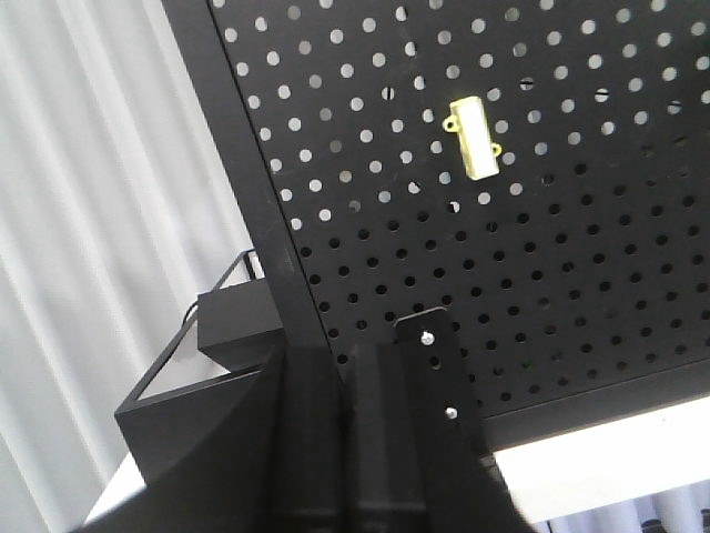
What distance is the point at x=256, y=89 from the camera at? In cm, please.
Around 26.4 cm
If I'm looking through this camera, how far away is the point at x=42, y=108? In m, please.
Around 0.976 m
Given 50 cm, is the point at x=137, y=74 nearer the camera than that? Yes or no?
No
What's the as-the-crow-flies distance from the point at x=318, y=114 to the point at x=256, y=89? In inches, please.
Around 1.3 in
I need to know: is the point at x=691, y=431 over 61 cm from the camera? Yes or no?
No
